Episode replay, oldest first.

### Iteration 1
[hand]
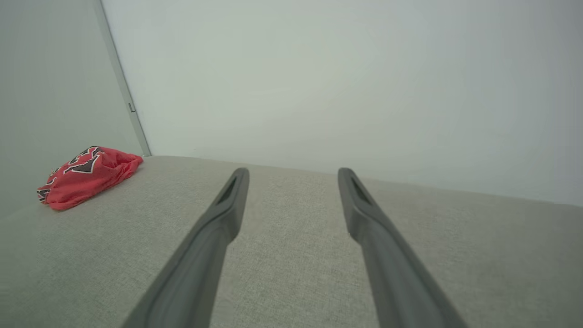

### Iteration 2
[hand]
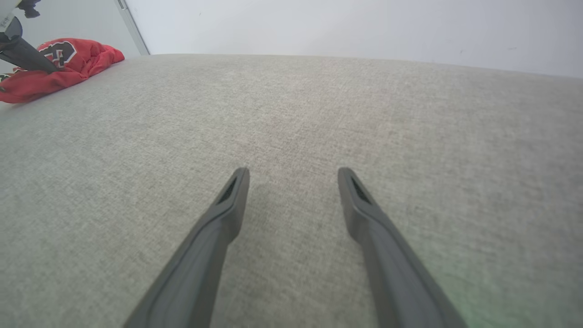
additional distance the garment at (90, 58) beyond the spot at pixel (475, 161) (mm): 248
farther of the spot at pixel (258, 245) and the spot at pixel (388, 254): spot at pixel (258, 245)
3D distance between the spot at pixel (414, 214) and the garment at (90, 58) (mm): 506
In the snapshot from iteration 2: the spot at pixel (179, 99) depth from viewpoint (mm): 207
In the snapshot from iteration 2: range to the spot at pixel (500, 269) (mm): 71
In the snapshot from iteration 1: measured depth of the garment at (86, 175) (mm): 410
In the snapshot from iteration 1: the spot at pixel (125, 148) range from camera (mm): 887
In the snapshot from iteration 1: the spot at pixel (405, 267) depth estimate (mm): 61
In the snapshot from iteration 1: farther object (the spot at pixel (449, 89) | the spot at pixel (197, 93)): spot at pixel (197, 93)
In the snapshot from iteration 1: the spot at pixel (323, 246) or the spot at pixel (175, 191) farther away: spot at pixel (175, 191)
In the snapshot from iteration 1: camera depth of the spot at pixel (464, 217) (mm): 317
